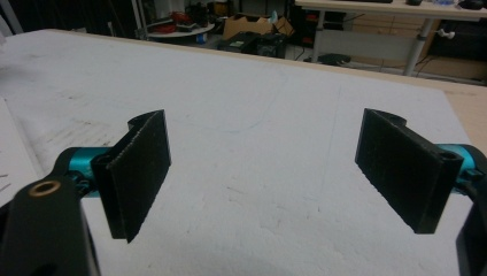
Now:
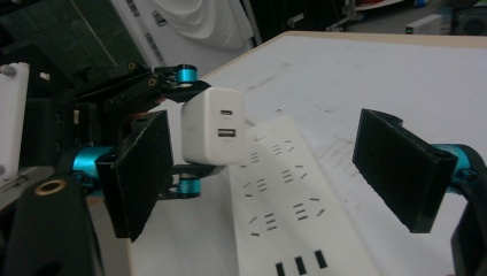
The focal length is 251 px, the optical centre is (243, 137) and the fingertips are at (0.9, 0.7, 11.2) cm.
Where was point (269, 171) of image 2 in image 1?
out of view
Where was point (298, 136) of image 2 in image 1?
[9, 124]
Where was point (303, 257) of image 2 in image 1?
out of view
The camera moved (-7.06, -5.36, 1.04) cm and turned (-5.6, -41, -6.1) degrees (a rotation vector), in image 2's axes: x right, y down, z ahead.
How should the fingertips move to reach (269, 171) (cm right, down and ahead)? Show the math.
Match in image 1: out of view, so can't triangulate
Depth ≈ 24.4 cm
Right of the camera = (x - centre x) × depth / focal length = (269 - 243) × 24.4 / 251 = 2.5 cm
Down from the camera = (y - centre y) × depth / focal length = (171 - 137) × 24.4 / 251 = 3.3 cm
Offset = (right, down, depth) - fingertips = (2.5, 3.3, 24.4) - (0.9, 0.7, 11.2) = (1.6, 2.6, 13.2) cm
Would the fingertips close on that exact spot? no
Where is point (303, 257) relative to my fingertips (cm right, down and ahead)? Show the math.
Match in image 1: out of view, so can't triangulate
Depth ≈ 16.9 cm
Right of the camera = (x - centre x) × depth / focal length = (303 - 243) × 16.9 / 251 = 4.0 cm
Down from the camera = (y - centre y) × depth / focal length = (257 - 137) × 16.9 / 251 = 8.1 cm
Offset = (right, down, depth) - fingertips = (4.0, 8.1, 16.9) - (0.9, 0.7, 11.2) = (3.1, 7.4, 5.7) cm
Would the fingertips close on that exact spot? no
